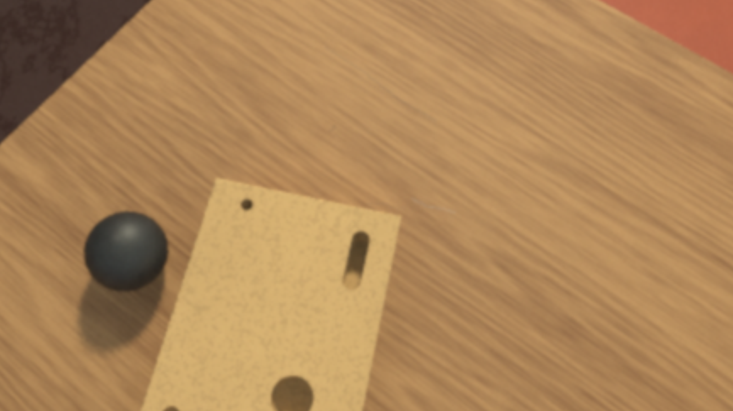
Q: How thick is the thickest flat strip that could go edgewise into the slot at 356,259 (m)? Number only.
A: 0.008
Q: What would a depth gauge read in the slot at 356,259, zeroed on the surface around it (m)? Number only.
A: 0.017
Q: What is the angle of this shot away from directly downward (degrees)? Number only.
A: 19
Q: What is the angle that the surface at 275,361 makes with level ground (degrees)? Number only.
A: 0
